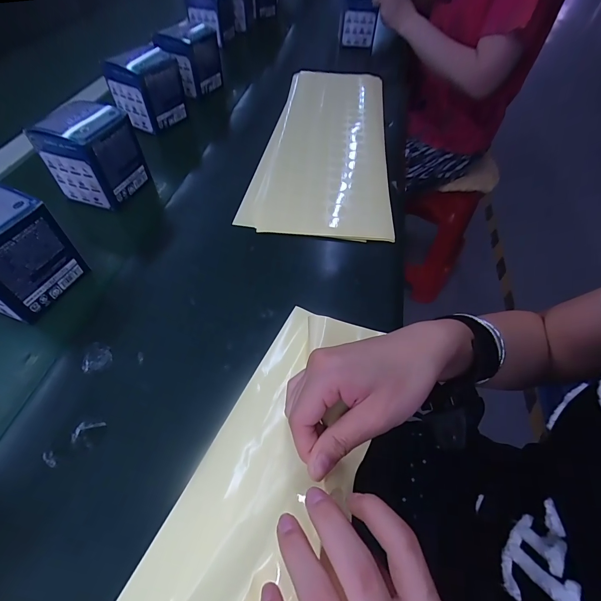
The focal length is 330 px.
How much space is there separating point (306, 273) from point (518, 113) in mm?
814

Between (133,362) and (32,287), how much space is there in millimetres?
125

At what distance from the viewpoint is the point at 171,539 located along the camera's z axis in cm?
22.6

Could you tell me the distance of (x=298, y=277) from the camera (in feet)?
4.41

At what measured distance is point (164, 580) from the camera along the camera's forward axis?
21.4cm

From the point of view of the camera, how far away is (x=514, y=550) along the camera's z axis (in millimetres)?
235

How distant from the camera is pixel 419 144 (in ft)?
2.97

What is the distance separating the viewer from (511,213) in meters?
1.22

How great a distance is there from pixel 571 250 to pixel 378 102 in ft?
3.75

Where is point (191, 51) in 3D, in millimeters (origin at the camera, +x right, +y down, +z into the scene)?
(-185, -424, 568)

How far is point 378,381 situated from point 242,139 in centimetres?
65.0

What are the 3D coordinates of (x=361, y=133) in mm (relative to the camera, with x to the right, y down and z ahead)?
(102, -278, 553)

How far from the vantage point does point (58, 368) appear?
0.30 meters

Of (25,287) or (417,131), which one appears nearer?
(25,287)

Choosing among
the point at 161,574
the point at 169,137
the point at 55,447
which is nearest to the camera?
the point at 161,574

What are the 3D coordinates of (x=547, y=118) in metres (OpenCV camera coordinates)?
(0.735, -0.541, 0.991)

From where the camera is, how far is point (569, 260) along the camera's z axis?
1345 mm

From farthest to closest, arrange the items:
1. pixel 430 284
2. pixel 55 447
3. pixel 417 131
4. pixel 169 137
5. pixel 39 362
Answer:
1. pixel 430 284
2. pixel 417 131
3. pixel 169 137
4. pixel 39 362
5. pixel 55 447

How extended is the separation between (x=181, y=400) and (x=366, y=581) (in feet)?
0.68

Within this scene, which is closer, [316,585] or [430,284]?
[316,585]

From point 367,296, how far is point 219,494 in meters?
1.18

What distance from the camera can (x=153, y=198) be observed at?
0.49m

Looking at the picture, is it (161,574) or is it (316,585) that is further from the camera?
(161,574)
